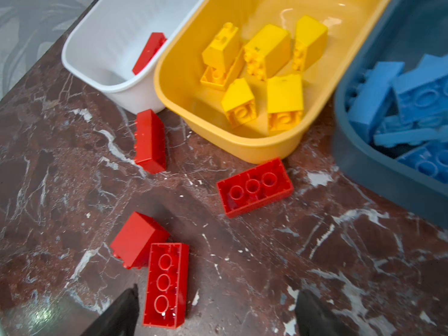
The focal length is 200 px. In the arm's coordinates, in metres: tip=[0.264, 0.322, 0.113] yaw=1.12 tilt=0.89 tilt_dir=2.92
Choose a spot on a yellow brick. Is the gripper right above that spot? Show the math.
Yellow brick: pixel (267, 50)
Going straight down, the gripper lands at: (242, 285)
Error right in the picture ≈ 0.044 m
Error up in the picture ≈ 0.212 m
Picture right, in the arm's axes = (cos(yaw), sin(yaw)) = (cos(1.12), sin(1.12)) = (0.436, 0.900)
Picture up, in the arm's axes = (-sin(yaw), cos(yaw)) = (-0.900, 0.436)
Move = error right × picture right + error up × picture up = 0.044 × (0.436, 0.900) + 0.212 × (-0.900, 0.436) = (-0.172, 0.132) m
Goal = tip + move = (0.264, 0.322) + (-0.172, 0.132) = (0.092, 0.454) m
Distance to move = √((-0.172)² + 0.132²) = 0.217 m
Lined up (within 0.02 m)? 0.217 ≥ 0.02, so no
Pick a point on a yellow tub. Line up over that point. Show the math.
Yellow tub: pixel (349, 18)
Going straight down, the gripper lands at: (242, 285)
Error right in the picture ≈ 0.143 m
Error up in the picture ≈ 0.266 m
Picture right, in the arm's axes = (cos(yaw), sin(yaw)) = (cos(1.12), sin(1.12)) = (0.436, 0.900)
Picture up, in the arm's axes = (-sin(yaw), cos(yaw)) = (-0.900, 0.436)
Move = error right × picture right + error up × picture up = 0.143 × (0.436, 0.900) + 0.266 × (-0.900, 0.436) = (-0.177, 0.245) m
Goal = tip + move = (0.264, 0.322) + (-0.177, 0.245) = (0.087, 0.567) m
Distance to move = √((-0.177)² + 0.245²) = 0.302 m
Lined up to begin with (within 0.02 m)? 0.302 ≥ 0.02, so no
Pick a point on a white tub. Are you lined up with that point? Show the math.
White tub: pixel (106, 42)
Going straight down, the gripper lands at: (242, 285)
Error right in the picture ≈ -0.180 m
Error up in the picture ≈ 0.310 m
Picture right, in the arm's axes = (cos(yaw), sin(yaw)) = (cos(1.12), sin(1.12)) = (0.436, 0.900)
Picture up, in the arm's axes = (-sin(yaw), cos(yaw)) = (-0.900, 0.436)
Move = error right × picture right + error up × picture up = -0.180 × (0.436, 0.900) + 0.310 × (-0.900, 0.436) = (-0.357, -0.027) m
Goal = tip + move = (0.264, 0.322) + (-0.357, -0.027) = (-0.093, 0.295) m
Distance to move = √((-0.357)² + (-0.027)²) = 0.358 m
Lined up (within 0.02 m)? 0.358 ≥ 0.02, so no
